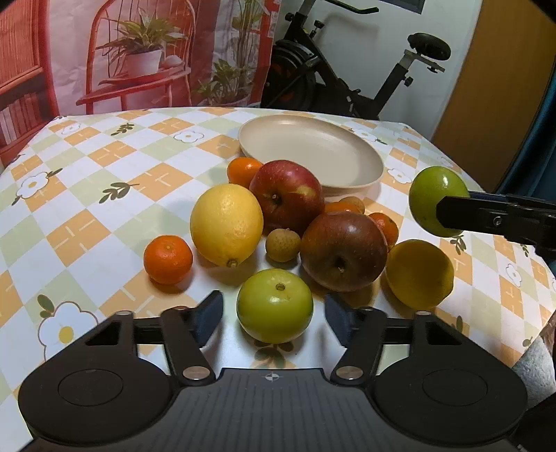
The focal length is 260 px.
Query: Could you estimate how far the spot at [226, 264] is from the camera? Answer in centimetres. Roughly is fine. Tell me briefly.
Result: Its depth is about 18 centimetres.
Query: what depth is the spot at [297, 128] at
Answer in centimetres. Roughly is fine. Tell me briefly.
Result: The depth is 39 centimetres.
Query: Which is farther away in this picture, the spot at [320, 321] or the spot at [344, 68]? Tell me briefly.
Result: The spot at [344, 68], it's more distant.
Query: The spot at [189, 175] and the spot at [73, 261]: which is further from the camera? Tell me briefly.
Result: That's the spot at [189, 175].
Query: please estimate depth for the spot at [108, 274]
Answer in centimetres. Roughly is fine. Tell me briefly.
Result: 18 centimetres.
